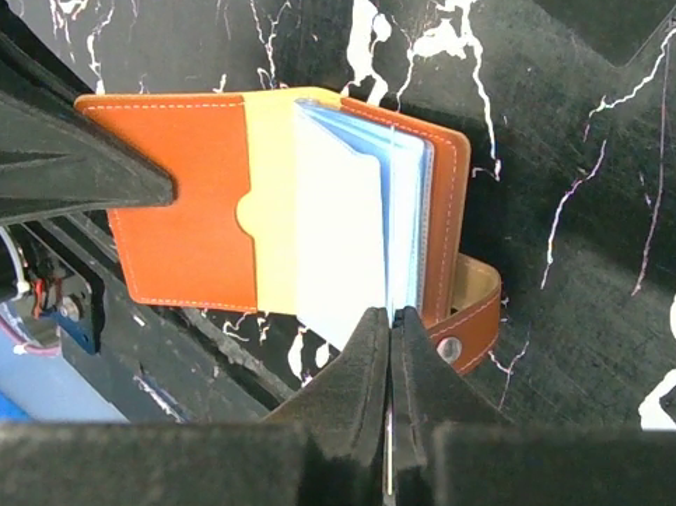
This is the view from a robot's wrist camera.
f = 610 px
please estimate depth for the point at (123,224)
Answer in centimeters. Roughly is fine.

26 cm.

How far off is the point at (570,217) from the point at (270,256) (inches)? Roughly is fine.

5 in.

